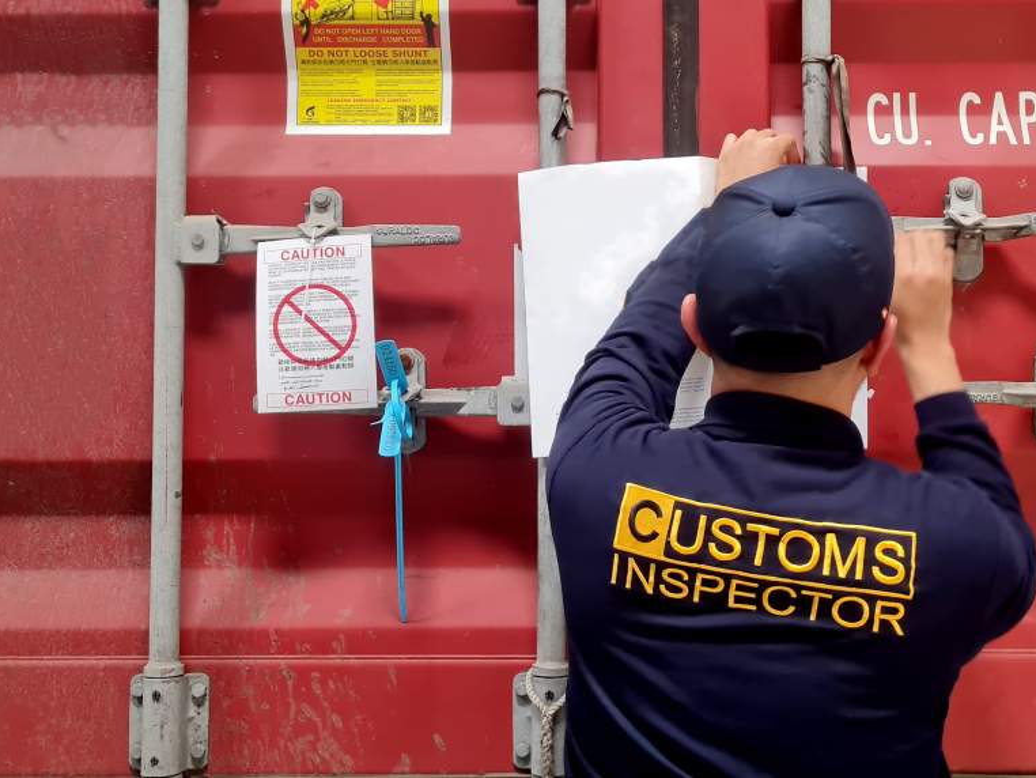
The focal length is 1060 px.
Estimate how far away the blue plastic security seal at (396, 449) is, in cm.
140.7
